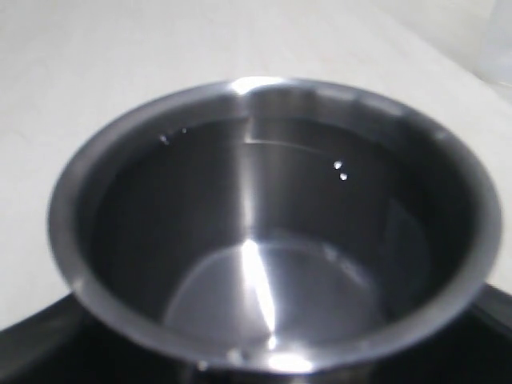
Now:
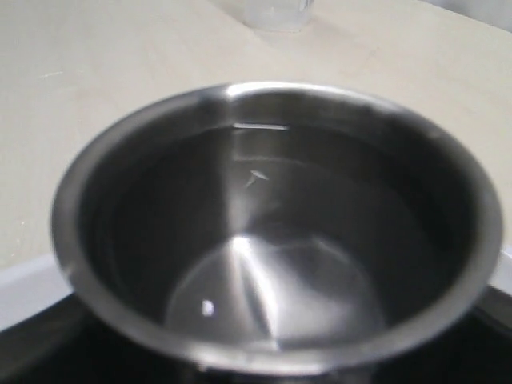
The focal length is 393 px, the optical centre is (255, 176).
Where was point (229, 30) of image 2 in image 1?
[453, 82]
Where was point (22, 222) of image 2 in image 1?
out of view
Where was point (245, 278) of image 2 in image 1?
moved
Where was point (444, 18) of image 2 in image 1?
out of view
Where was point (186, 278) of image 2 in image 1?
moved
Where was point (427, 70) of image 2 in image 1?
out of view
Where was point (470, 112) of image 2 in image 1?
out of view
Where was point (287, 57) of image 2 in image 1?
out of view
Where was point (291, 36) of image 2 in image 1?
out of view
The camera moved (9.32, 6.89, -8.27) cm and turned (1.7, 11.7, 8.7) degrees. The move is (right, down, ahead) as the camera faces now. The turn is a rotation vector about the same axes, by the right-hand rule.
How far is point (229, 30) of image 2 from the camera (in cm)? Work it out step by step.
Same point in image 1: (453, 82)
Lens distortion: small
Corrected for the turn = (453, 82) rotated by (-1.7, -11.7, -8.7) degrees = (346, 80)
Parallax in x = 346 - 229 = 117 px
Pixels from centre = 346 - 255 = 91 px
Depth = (focal length · move right - pixels from centre · move ahead) / parallax = (393 · 9.32 - 91 · (-8.27)) / 117 = (3662.76 - (-752.57)) / 117 = 4415.33 / 117 = 37.7 cm
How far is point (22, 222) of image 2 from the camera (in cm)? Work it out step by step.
Same point in image 1: out of view, so can't triangulate
Estimated depth ≈ 17.4 cm
